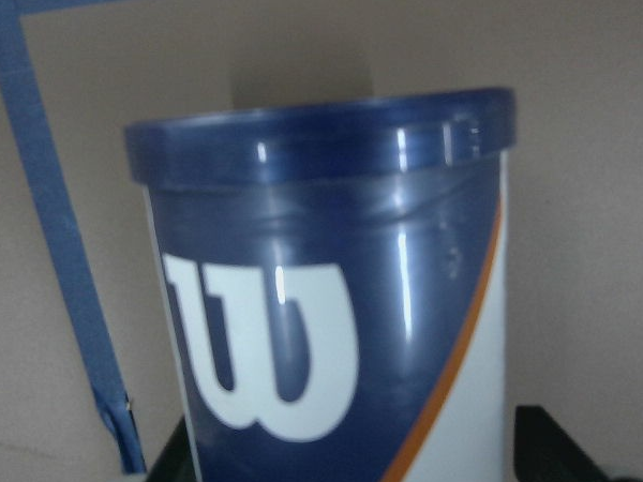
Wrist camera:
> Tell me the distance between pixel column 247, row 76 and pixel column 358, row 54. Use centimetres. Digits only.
3.2
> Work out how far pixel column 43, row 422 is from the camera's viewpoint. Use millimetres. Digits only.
163
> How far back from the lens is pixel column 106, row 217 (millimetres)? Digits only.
148
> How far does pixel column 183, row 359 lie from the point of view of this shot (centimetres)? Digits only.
10.9
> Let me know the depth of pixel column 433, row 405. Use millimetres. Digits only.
109
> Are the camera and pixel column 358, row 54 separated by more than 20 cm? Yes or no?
no
